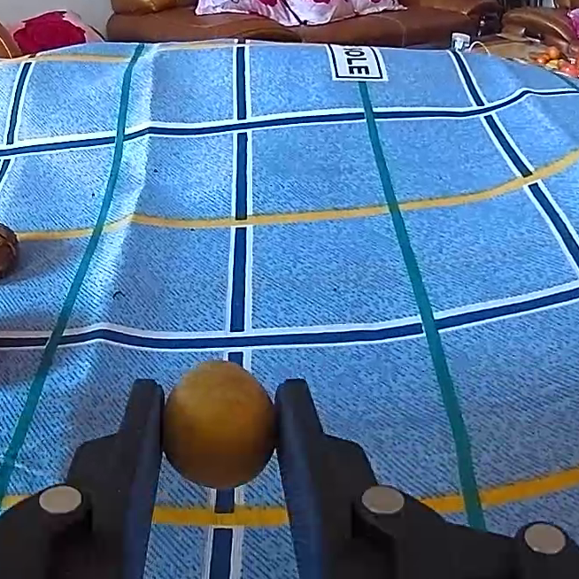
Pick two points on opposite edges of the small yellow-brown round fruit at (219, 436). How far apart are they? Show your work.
Physical span ≈ 2.8 cm
Opposite edges: (219, 360), (219, 488)
Span in pixels = 488 − 360 = 128 px
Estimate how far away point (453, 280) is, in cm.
22.0
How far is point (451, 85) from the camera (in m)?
0.322
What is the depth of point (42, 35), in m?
1.849
